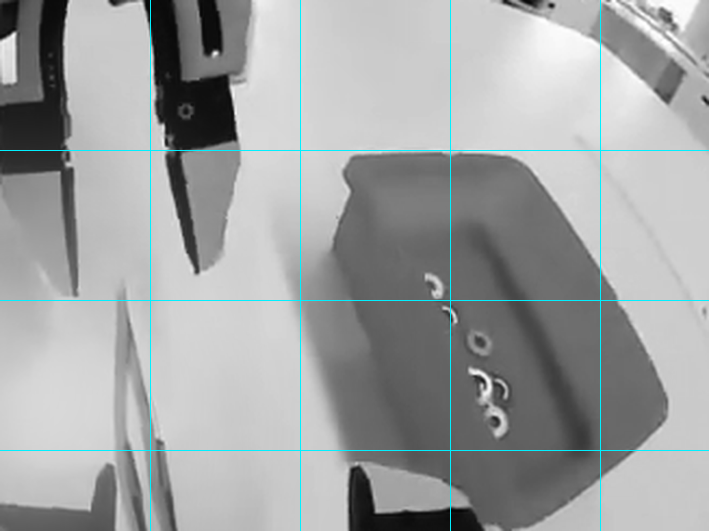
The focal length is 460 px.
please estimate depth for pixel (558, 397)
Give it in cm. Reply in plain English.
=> It's about 22.4 centimetres away.
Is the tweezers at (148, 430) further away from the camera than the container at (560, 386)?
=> no
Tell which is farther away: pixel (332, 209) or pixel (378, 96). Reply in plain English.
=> Pixel (378, 96) is further away.
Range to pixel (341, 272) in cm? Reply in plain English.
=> Maybe 23.2 centimetres.
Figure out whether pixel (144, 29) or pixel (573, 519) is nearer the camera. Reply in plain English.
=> Pixel (573, 519) is closer.
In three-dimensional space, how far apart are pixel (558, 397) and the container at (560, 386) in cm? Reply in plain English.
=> Roughly 0.6 centimetres.
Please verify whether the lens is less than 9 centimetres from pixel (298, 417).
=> no
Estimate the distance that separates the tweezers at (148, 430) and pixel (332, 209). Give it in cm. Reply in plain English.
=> It comes to 15.5 centimetres.
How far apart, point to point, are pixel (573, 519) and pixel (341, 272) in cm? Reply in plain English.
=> They're about 17.8 centimetres apart.
